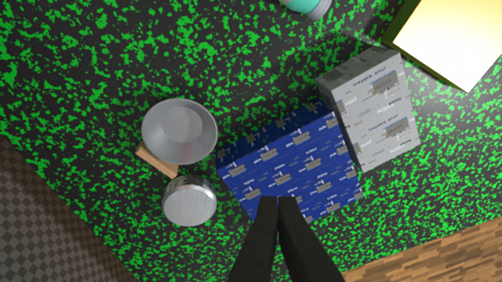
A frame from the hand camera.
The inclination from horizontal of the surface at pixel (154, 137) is 55 deg.
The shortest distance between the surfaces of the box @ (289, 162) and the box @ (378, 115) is 5 millimetres.
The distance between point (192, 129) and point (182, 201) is 114 millimetres.
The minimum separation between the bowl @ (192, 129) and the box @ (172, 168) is 5 millimetres.
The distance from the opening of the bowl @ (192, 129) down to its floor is 27 millimetres.
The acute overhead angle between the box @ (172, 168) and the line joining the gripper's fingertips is 48 deg.
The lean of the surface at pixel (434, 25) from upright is 90 deg.
